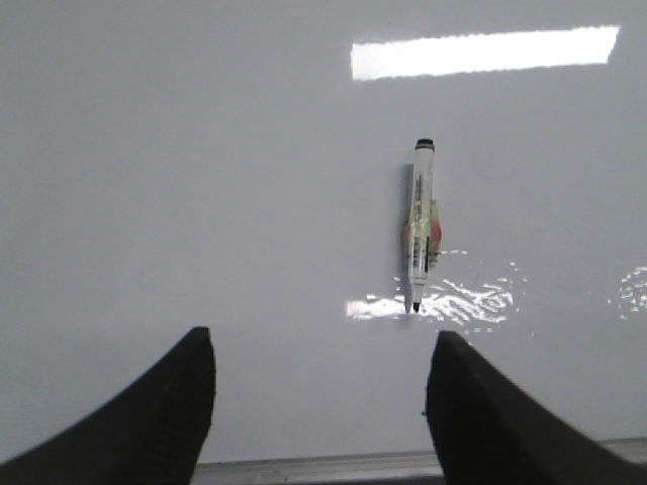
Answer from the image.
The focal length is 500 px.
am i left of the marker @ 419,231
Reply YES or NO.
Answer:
YES
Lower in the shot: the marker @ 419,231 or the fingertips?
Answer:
the fingertips
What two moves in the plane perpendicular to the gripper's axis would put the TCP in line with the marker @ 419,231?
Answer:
76 millimeters to the right / 68 millimeters down
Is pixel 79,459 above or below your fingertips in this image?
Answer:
below
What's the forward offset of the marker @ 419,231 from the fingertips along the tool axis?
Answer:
254 millimeters
